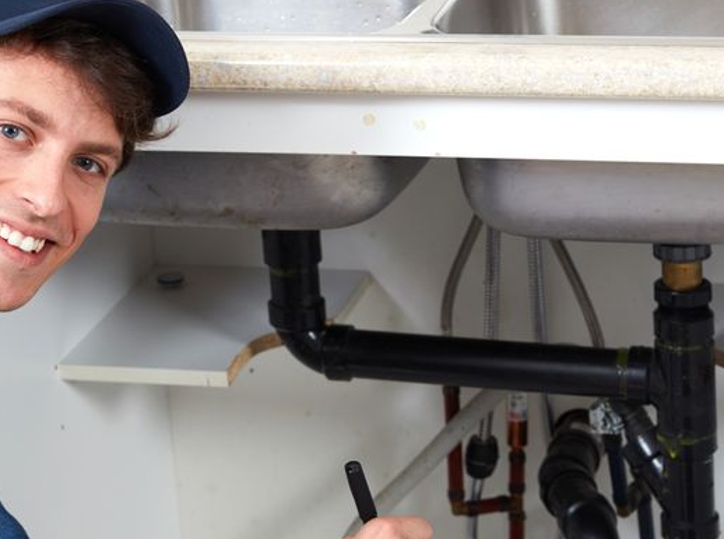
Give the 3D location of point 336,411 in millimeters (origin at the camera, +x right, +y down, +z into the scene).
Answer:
(-36, 196, 2392)

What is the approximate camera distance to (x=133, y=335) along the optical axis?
7.09 feet

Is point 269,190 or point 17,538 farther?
point 269,190

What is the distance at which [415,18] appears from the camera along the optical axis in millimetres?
1686

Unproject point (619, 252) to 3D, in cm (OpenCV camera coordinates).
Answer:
(33, -2, 221)

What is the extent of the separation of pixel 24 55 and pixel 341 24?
34.0 inches

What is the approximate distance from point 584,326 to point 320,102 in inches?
31.0

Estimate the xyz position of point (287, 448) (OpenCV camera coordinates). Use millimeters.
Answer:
(-105, 253, 2430)

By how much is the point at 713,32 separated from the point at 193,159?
2.08 feet

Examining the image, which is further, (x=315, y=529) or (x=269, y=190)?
(x=315, y=529)

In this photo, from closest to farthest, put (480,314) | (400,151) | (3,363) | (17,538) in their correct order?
(17,538) → (400,151) → (3,363) → (480,314)

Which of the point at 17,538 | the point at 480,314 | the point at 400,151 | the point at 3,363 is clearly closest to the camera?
the point at 17,538

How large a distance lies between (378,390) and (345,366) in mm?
312

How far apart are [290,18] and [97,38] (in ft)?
2.70

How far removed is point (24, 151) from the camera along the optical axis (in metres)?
1.25

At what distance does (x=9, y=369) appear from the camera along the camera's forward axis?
189cm

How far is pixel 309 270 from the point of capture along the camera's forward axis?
79.1 inches

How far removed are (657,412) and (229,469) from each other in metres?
0.74

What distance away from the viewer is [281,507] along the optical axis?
97.1 inches

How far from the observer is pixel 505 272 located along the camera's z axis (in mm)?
2244

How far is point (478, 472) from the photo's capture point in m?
2.22

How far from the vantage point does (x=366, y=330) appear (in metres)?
2.17

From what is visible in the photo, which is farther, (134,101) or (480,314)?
(480,314)
